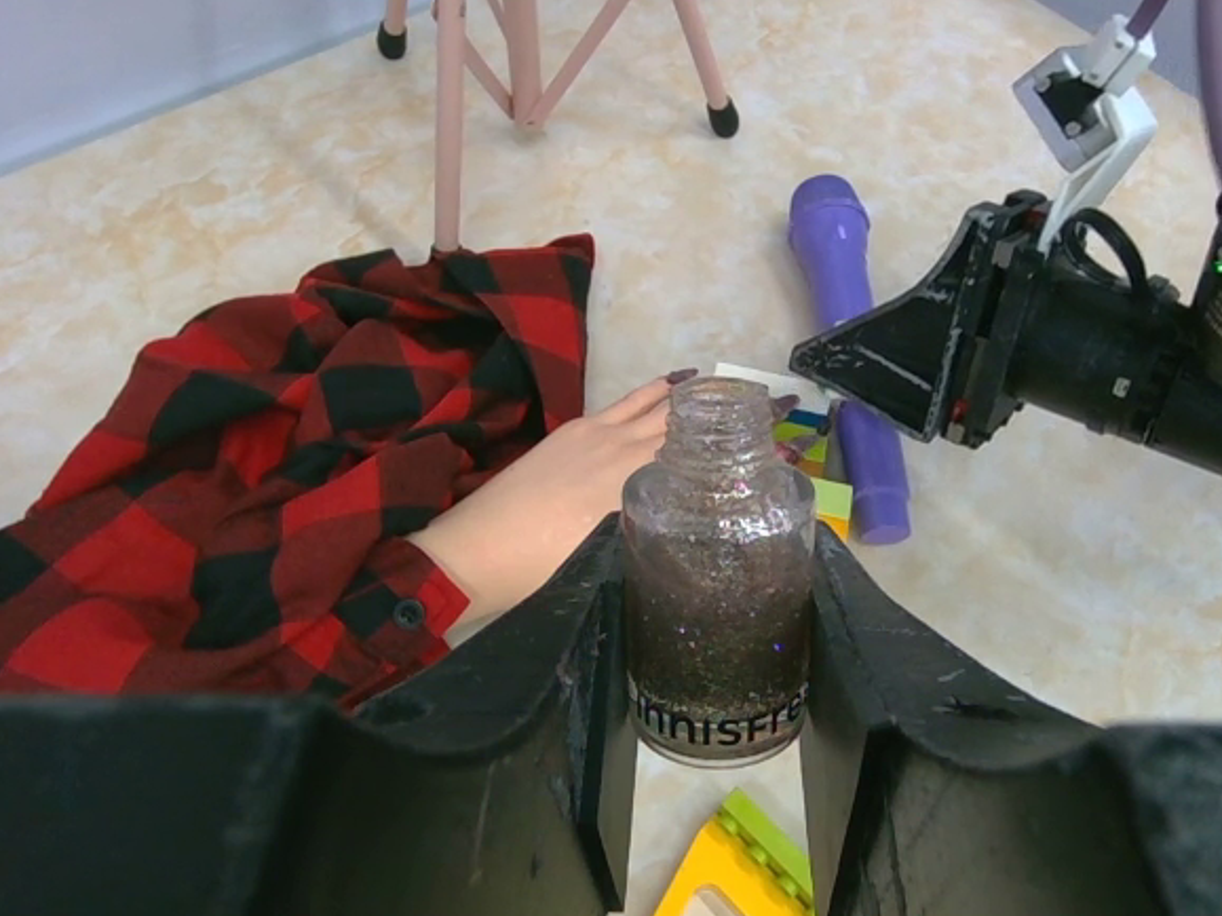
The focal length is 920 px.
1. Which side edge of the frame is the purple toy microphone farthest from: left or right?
Left.
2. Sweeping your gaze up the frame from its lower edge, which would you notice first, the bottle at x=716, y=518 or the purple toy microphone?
The bottle.
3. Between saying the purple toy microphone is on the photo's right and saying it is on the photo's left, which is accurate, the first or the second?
The first.
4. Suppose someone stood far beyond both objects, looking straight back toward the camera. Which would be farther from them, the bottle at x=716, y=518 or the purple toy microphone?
The bottle.
